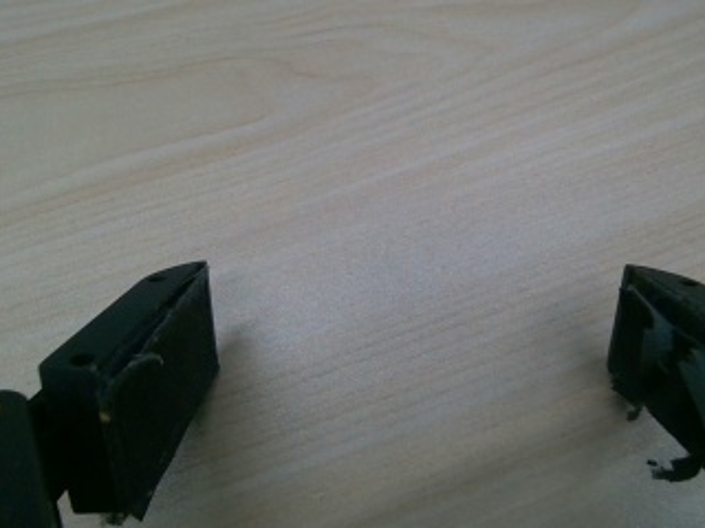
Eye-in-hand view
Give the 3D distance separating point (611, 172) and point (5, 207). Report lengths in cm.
It comes to 16.1 cm.
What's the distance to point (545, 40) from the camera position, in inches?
About 5.9 in from the camera.
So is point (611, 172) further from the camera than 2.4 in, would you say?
yes
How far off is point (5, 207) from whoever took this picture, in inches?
5.1 in or so.
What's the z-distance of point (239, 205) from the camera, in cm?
Somewhere near 12.6 cm.
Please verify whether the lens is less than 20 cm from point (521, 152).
yes
